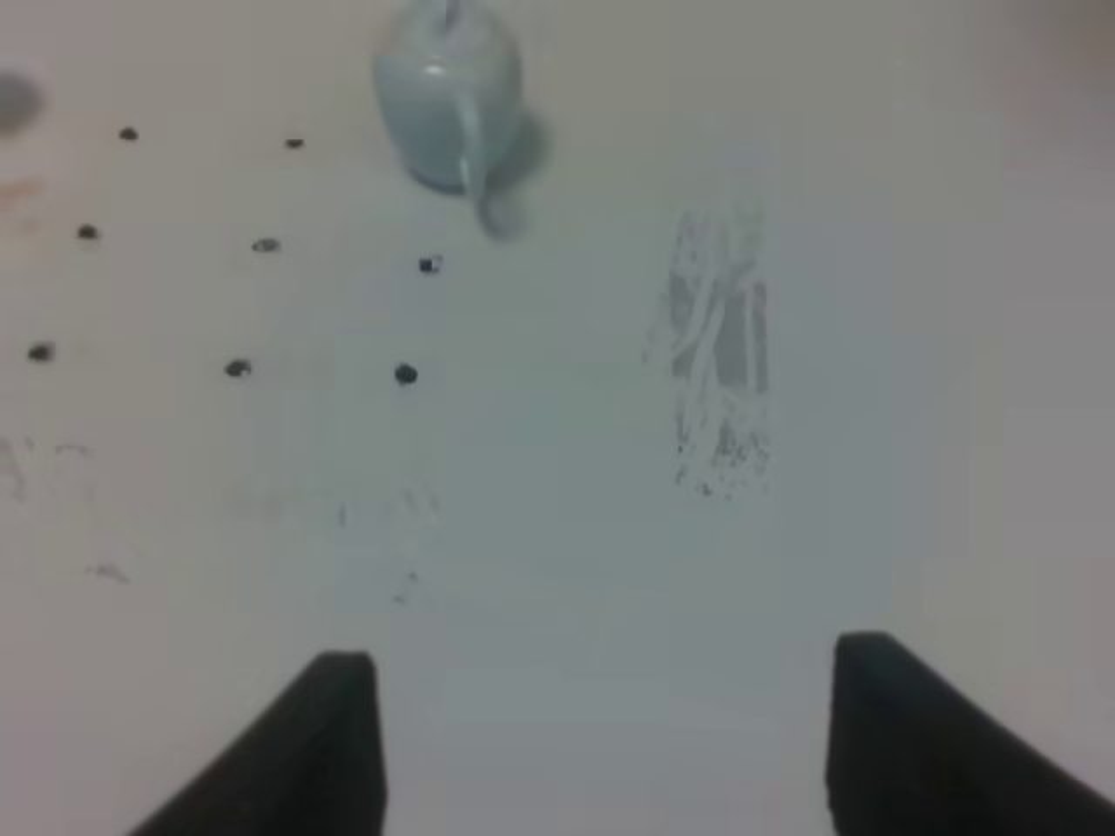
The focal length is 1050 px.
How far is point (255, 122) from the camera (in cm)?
55.6
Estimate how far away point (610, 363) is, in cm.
46.0
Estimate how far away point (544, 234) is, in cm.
51.0
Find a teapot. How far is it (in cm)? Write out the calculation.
Position in the image: (445, 98)
Edge pixels: (378, 100), (523, 100)
Size in pixels = 523 - 378 = 145 px
Real size ≈ 6.8 cm
Distance = focal length · real size / size in pixels = 1050 · 6.8 / 145 = 49.2 cm
